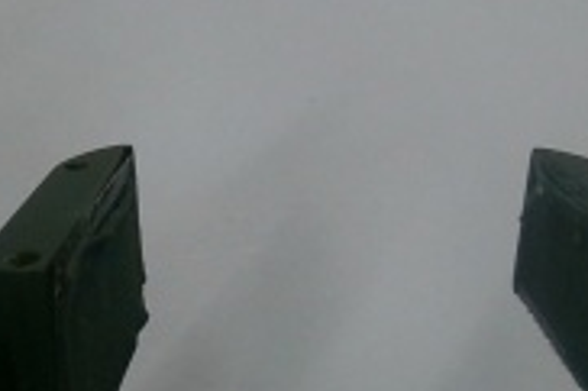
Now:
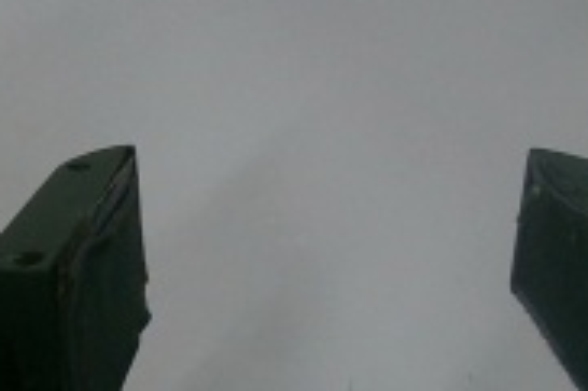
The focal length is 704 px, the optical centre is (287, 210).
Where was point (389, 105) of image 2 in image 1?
[357, 88]
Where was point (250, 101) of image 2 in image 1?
[199, 93]
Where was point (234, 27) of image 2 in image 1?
[180, 7]
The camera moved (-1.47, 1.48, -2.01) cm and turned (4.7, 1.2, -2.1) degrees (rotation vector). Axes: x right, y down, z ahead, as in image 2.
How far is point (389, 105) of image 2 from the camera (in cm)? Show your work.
In image 1: (357, 88)
Lens distortion: small
With the camera's turn undone = (357, 88) rotated by (-4.7, -1.2, 2.1) degrees = (345, 149)
Shift in x = 345 - 389 = -44 px
Pixels from centre = 345 - 287 = 58 px
Depth = (focal length * move right - pixels from centre * move ahead) / shift = (704 * (-1.47) - 58 * (-2.01)) / (-44) = (-1034.88 - (-116.58)) / (-44) = -918.3 / (-44) = 20.9 cm
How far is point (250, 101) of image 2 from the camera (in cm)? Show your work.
In image 1: (199, 93)
Lens distortion: small
With the camera's turn undone = (199, 93) rotated by (-4.7, -1.2, 2.1) degrees = (188, 148)
Shift in x = 188 - 250 = -62 px
Pixels from centre = 188 - 287 = -99 px
Depth = (focal length * move right - pixels from centre * move ahead) / shift = (704 * (-1.47) - (-99) * (-2.01)) / (-62) = (-1034.88 - 198.99) / (-62) = -1233.87 / (-62) = 19.9 cm
